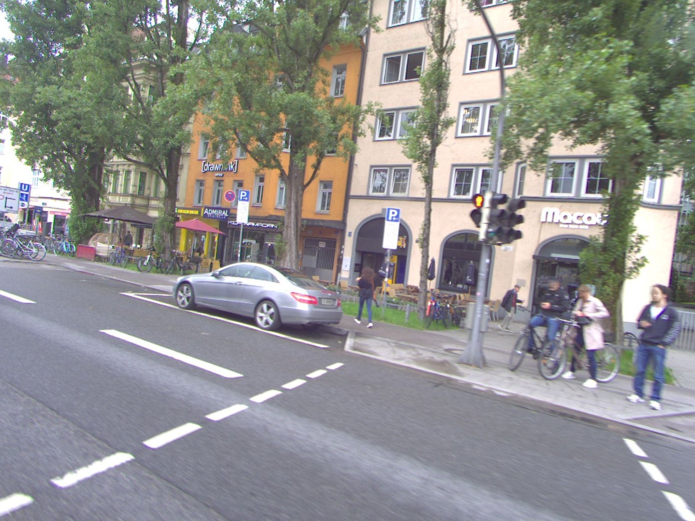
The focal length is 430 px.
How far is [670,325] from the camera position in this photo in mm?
6191

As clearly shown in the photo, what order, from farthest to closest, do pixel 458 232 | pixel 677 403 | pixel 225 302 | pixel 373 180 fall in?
pixel 373 180 → pixel 458 232 → pixel 225 302 → pixel 677 403

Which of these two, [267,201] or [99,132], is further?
[267,201]

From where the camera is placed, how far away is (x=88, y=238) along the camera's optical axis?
1025 inches

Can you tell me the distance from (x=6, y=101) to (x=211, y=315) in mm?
22793

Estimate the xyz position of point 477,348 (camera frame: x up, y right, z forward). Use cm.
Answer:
(-158, 242, 781)

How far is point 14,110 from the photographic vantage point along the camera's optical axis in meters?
26.4

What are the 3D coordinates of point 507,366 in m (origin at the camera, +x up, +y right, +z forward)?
(-1.95, 3.05, 7.97)

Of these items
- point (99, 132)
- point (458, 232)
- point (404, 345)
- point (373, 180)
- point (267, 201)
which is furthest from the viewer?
point (267, 201)

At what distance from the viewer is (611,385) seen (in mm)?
7301

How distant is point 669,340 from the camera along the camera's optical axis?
6142mm

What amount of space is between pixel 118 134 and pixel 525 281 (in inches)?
719

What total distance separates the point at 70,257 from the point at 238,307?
59.9 ft

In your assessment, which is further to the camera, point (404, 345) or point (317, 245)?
point (317, 245)

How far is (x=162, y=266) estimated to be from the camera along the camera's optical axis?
2066 centimetres

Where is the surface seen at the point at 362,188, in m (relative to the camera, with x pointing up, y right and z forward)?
(3.87, 0.85, 24.02)

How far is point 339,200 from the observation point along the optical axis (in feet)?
81.7

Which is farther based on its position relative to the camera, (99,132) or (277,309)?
(99,132)

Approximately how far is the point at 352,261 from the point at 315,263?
305 centimetres

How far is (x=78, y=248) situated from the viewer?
23.0 m

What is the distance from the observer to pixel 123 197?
35.6 metres

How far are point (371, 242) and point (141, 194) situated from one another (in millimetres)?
21787

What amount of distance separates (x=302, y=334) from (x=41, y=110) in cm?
2310
